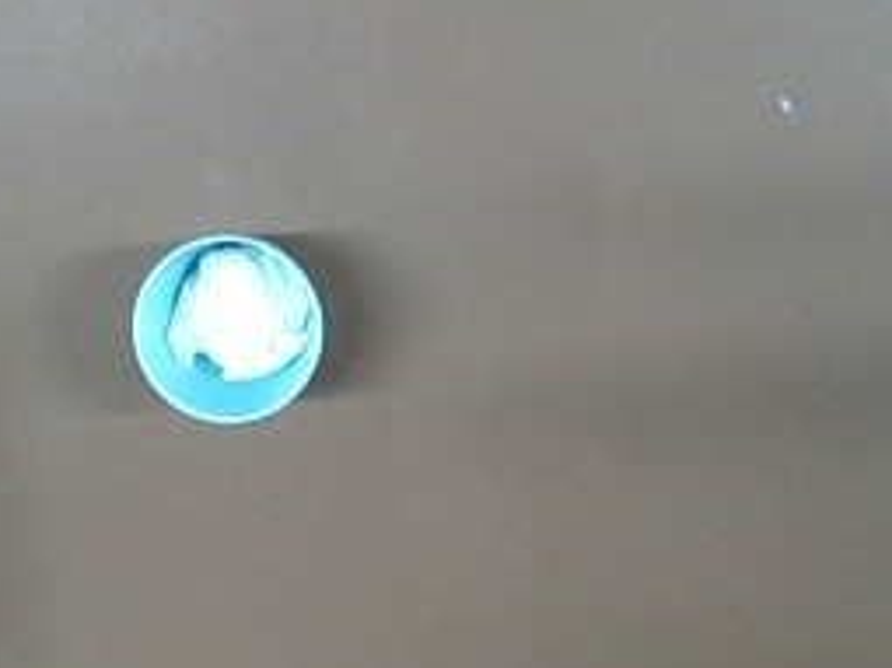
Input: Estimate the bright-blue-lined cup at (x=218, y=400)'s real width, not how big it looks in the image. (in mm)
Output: Maybe 81 mm.
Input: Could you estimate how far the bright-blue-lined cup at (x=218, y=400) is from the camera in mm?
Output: It's roughly 570 mm from the lens.
